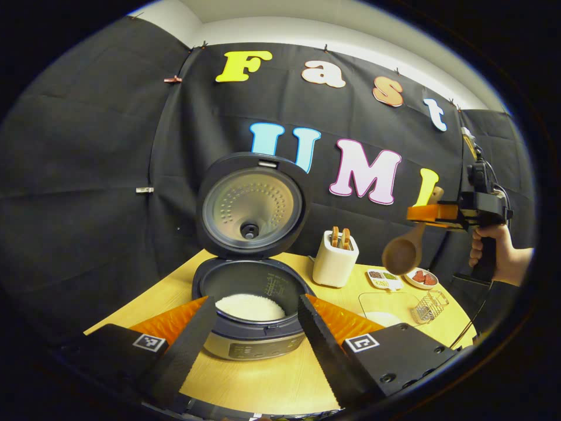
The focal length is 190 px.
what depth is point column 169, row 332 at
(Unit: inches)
Around 2.8 in.
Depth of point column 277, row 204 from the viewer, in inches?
Around 15.1 in.
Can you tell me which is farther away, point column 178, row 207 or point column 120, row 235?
Point column 178, row 207.
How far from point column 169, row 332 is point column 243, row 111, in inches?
Around 38.2 in.
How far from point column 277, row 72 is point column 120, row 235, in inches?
Around 48.5 in.
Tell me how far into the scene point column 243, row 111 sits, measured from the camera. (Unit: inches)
Around 31.2 in.
